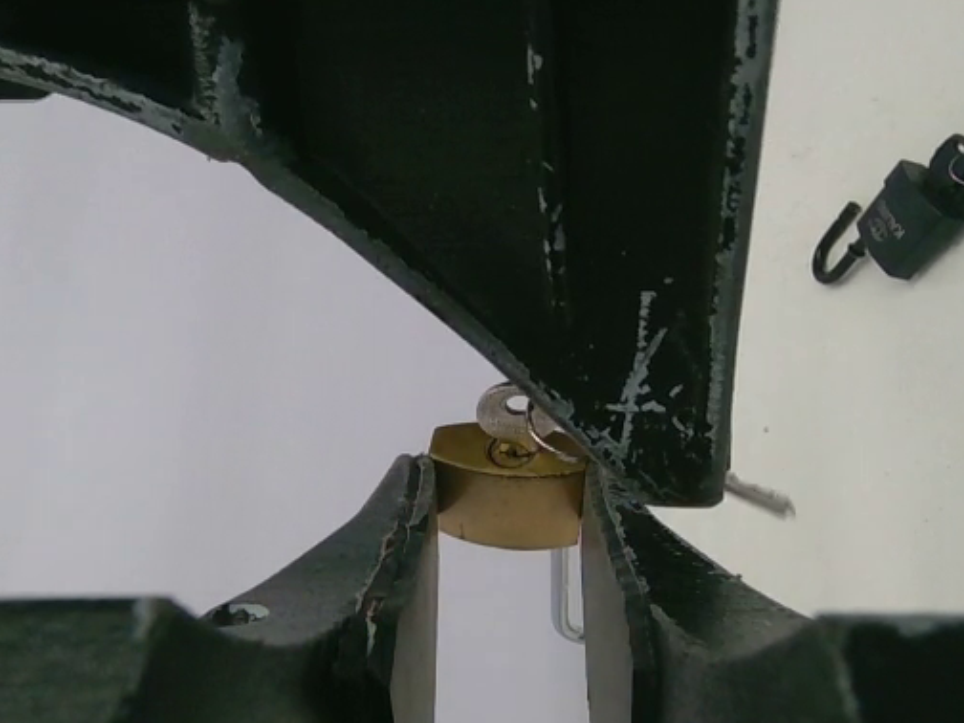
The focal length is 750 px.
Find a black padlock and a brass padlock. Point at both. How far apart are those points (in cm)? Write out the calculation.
Black padlock: at (922, 209), depth ≈ 41.9 cm
Brass padlock: at (509, 496), depth ≈ 13.9 cm
Difference across the image ≈ 25.9 cm
Depth difference = 41.9 - 13.9 = 28.0 cm
Straight-line distance = √(difference across the image² + depth difference²) = √(25.9² + 28.0²) = 38.1 cm
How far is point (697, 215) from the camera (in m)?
0.092
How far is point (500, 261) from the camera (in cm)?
9.9
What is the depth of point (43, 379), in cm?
59.7
